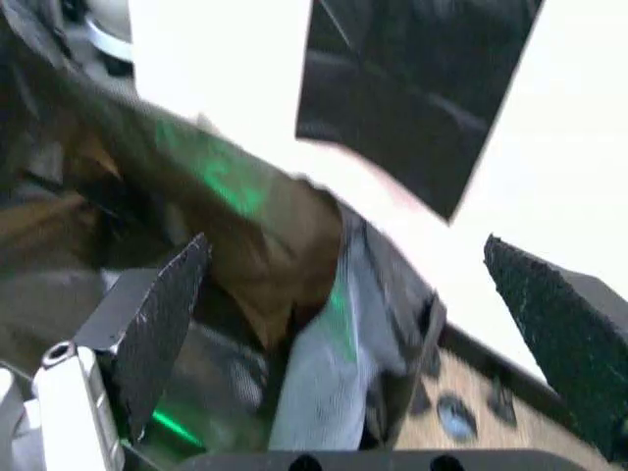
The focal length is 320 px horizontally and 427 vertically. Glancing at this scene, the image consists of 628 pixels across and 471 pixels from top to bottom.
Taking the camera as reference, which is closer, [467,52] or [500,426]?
[467,52]

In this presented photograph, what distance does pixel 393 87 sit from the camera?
0.48 m

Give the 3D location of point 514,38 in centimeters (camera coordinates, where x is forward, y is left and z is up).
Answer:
(38.2, -24.8, 18.3)

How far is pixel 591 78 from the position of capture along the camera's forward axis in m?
0.40

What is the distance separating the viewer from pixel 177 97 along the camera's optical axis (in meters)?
0.72

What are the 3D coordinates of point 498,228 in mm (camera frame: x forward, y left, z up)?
(504, -300, 13)

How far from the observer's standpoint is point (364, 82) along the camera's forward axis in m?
0.49

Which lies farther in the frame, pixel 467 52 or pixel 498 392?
pixel 498 392

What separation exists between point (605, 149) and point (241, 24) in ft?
1.93

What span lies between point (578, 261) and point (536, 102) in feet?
0.62

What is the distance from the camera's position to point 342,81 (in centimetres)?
50.6

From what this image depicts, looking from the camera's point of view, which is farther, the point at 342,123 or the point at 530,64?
the point at 342,123

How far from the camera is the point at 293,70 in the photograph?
0.57 meters

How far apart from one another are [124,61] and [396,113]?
3.321 feet

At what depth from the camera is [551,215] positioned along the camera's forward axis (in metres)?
0.47

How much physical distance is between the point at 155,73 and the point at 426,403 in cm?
77.4

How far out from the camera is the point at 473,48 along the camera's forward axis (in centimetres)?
40.9
